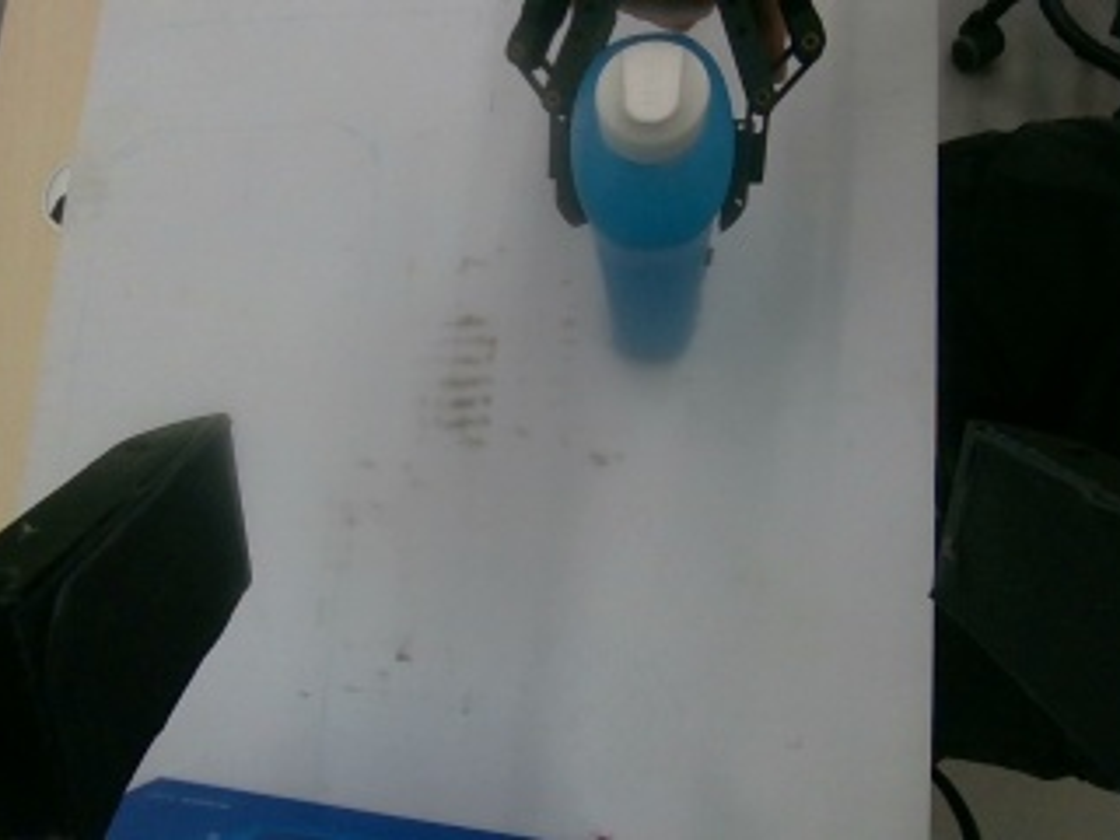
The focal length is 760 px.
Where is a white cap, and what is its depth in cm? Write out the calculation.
Position in the image: (656, 78)
Edge pixels: (596, 103), (708, 103)
Apparent size = 708 − 596 = 112 px
Actual size ≈ 3.2 cm
Depth = focal length × actual size / apparent size = 760 × 3.2 / 112 = 21.7 cm
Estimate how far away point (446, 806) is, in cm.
38.0
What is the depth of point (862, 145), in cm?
39.7
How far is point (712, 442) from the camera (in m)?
0.386
